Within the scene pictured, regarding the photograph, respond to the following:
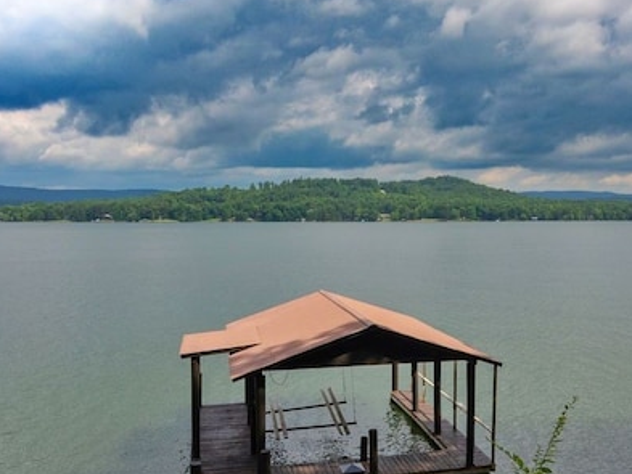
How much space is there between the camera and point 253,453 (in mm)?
13158

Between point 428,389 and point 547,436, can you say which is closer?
point 547,436

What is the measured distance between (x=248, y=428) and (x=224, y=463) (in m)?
1.98

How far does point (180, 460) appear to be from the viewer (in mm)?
15615

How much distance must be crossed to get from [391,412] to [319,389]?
3.43m

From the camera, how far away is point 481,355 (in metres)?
13.1

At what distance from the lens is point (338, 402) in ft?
63.8

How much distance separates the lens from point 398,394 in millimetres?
20045

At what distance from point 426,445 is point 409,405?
2.92 metres

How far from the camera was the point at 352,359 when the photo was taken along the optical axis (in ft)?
42.1

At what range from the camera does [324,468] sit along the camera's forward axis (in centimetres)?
1332

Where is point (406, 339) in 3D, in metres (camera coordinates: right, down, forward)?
(1.78, 2.04, 12.86)

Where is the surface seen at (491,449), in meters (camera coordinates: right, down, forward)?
(4.10, 4.97, 15.03)

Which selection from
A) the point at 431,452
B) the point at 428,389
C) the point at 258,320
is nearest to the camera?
the point at 431,452

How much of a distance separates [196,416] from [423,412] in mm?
7253

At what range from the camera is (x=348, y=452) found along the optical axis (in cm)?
1574

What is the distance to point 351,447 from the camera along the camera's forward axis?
16.1m

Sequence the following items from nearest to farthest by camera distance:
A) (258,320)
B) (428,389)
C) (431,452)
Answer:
1. (431,452)
2. (258,320)
3. (428,389)

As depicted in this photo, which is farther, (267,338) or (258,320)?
(258,320)

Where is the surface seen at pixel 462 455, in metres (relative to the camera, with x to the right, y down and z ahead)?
(3.19, 4.76, 14.03)

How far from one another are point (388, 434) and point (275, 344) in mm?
5371

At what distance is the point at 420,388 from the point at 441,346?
925 centimetres
